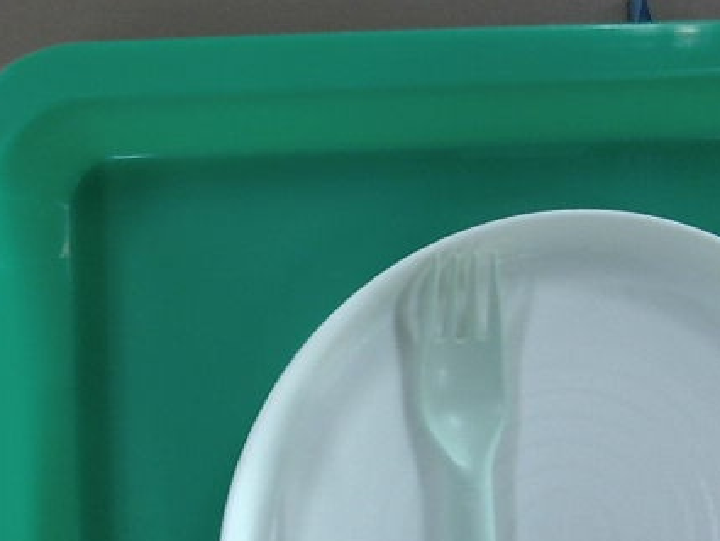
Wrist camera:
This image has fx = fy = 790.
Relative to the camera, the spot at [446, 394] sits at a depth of 21 cm.
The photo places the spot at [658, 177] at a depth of 22 cm.
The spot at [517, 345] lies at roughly 21 cm from the camera.
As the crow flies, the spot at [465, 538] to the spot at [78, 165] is 14 cm.
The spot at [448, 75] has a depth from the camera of 18 cm.
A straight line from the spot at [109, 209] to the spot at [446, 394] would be 10 cm long.
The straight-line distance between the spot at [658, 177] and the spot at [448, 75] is 7 cm.
